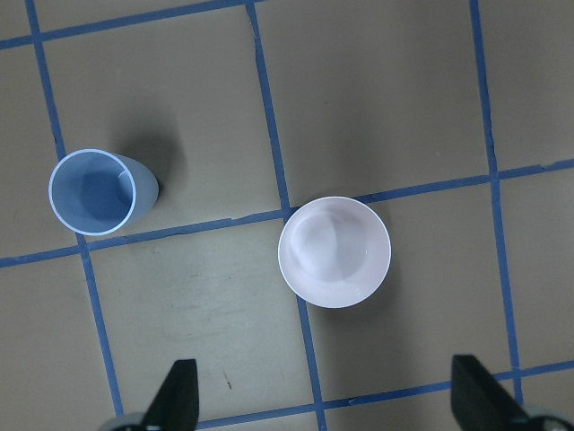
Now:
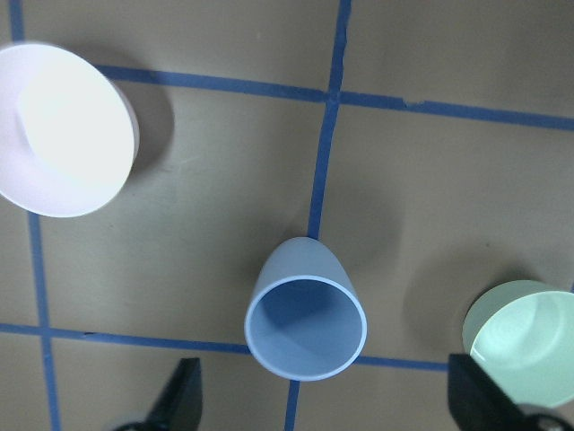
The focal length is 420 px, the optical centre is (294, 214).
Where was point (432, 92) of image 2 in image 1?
[560, 155]
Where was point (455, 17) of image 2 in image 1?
[560, 106]
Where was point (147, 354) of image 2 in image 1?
[398, 406]
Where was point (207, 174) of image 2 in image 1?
[420, 252]
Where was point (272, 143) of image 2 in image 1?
[460, 218]
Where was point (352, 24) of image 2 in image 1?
[495, 129]
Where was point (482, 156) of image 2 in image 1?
out of view
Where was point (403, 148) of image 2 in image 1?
[551, 197]
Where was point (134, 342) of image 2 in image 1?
[388, 398]
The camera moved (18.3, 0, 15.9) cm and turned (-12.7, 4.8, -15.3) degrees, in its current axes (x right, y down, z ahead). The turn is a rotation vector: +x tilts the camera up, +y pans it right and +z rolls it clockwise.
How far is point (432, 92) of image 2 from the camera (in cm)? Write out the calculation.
Match in image 1: (560, 155)
Lens distortion: small
Without the rotation = (560, 155) rotated by (12.7, -4.8, 15.3) degrees = (540, 131)
Shift in x = 540 - 432 = 108 px
Pixels from centre = 540 - 294 = 246 px
Depth = (focal length * move right - pixels from centre * move ahead) / shift = (420 * 18.3 - 246 * 15.9) / 108 = (7686 - 3911.4) / 108 = 3774.6 / 108 = 34.9 cm
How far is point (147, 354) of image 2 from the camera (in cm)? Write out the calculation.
Match in image 1: (398, 406)
Lens distortion: small
Without the rotation = (398, 406) rotated by (12.7, -4.8, 15.3) degrees = (318, 315)
Shift in x = 318 - 147 = 171 px
Pixels from centre = 318 - 294 = 24 px
Depth = (focal length * move right - pixels from centre * move ahead) / shift = (420 * 18.3 - 24 * 15.9) / 171 = (7686 - 381.6) / 171 = 7304.4 / 171 = 42.7 cm
